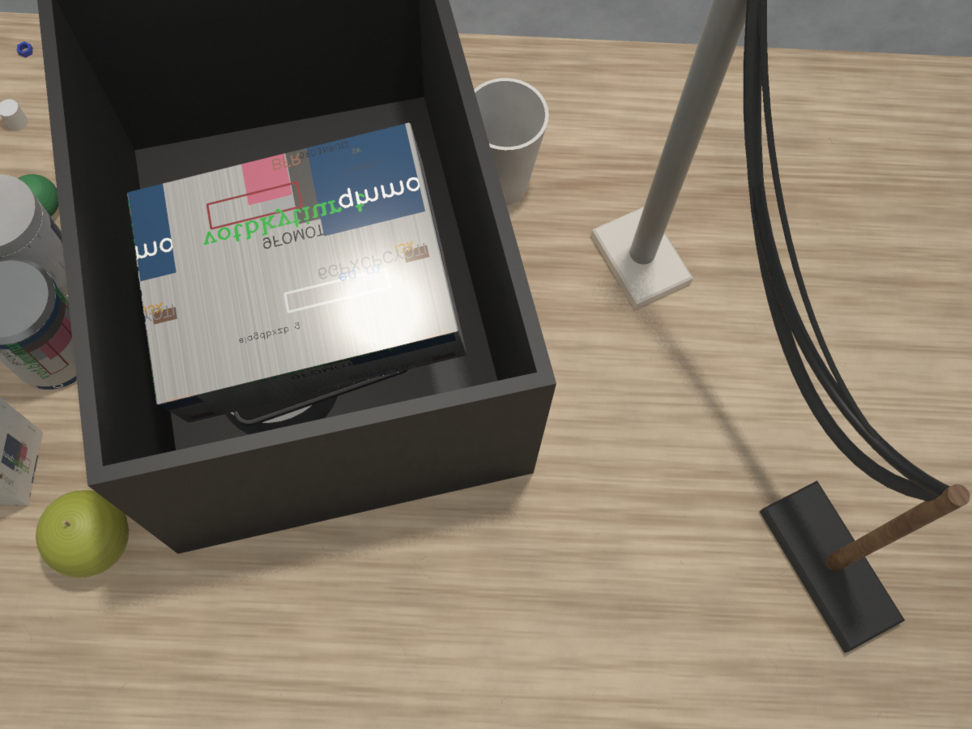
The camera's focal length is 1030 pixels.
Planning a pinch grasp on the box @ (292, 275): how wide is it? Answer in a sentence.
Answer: It measures about 0.216 m.
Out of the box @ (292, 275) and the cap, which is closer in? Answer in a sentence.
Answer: Pretty sure it's the box.
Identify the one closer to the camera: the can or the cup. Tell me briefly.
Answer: Looks like the can.
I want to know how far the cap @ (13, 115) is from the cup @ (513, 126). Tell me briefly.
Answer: 0.467 m or so.
